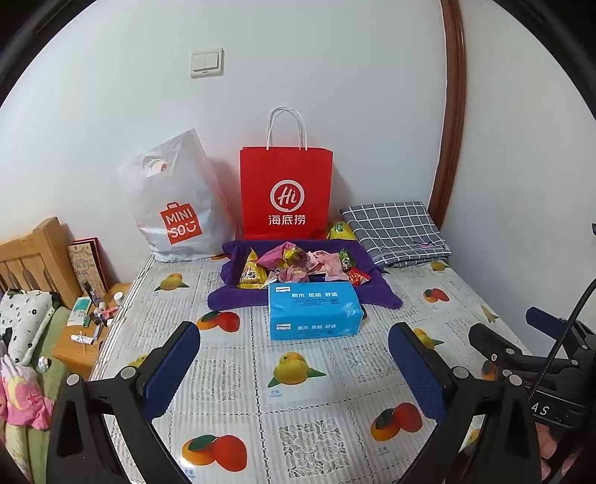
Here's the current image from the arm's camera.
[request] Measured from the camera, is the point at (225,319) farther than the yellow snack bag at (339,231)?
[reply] No
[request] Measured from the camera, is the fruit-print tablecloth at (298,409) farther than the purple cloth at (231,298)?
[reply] No
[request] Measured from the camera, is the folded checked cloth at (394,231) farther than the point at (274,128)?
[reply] Yes
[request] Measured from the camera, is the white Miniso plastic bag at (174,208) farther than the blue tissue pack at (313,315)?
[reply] Yes
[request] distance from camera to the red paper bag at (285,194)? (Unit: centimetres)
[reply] 55.2 centimetres or so.
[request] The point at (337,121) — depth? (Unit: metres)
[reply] Its depth is about 0.563 metres.
